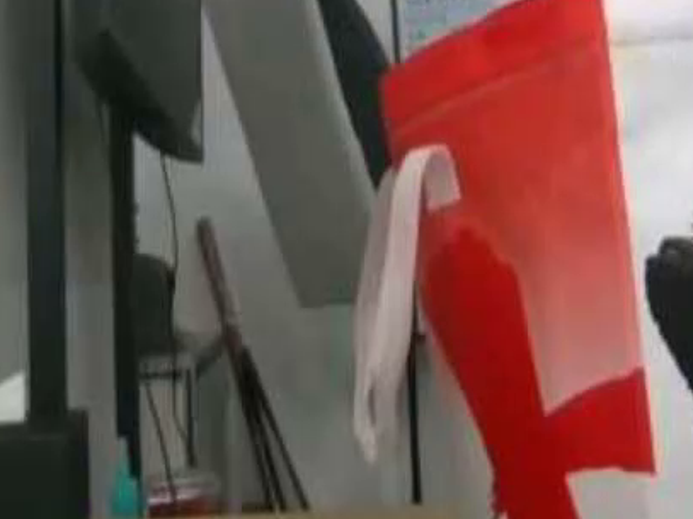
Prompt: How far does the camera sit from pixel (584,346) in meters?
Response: ~0.3 meters

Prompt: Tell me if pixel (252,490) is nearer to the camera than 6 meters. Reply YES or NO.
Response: YES

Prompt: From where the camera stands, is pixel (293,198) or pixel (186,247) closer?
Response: pixel (293,198)

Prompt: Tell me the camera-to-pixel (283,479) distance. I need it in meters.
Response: ~2.8 meters

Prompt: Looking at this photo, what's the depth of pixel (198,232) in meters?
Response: ~2.8 meters

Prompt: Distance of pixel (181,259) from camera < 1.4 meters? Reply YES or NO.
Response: NO

